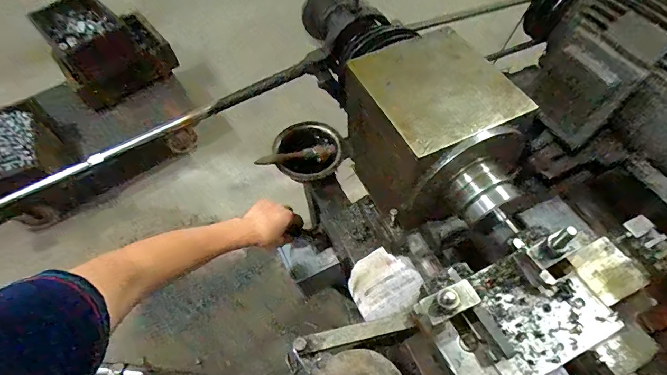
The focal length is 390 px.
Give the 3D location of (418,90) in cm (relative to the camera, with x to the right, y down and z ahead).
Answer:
(10.0, -11.4, 45.4)

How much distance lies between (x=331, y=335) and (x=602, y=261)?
0.337m

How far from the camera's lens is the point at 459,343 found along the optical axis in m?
0.389

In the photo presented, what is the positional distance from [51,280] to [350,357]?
0.946 ft

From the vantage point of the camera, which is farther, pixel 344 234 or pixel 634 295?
pixel 344 234

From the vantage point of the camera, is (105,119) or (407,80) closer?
(407,80)

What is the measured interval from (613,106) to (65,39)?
1641 millimetres

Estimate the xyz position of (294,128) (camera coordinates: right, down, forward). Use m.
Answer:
(-0.077, -0.117, 0.764)

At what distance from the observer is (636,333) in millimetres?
440

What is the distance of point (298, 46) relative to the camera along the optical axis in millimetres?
690

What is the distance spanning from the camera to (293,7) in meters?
0.612

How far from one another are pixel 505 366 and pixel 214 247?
15.54 inches

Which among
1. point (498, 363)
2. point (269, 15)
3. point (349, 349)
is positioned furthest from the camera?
point (269, 15)

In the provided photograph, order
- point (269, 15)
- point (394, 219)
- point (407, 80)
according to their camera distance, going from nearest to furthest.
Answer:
point (407, 80) < point (394, 219) < point (269, 15)

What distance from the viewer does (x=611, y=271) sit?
1.505 ft

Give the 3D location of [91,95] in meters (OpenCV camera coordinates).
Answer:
(-0.943, -0.360, 1.507)

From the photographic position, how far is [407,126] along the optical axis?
1.361 ft

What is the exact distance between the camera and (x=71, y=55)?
1.425 m

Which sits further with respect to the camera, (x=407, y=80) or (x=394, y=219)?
(x=394, y=219)

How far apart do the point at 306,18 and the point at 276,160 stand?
24.5cm

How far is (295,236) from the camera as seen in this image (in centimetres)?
69.9

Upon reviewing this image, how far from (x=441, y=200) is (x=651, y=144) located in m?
0.304

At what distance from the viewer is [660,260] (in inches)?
17.74
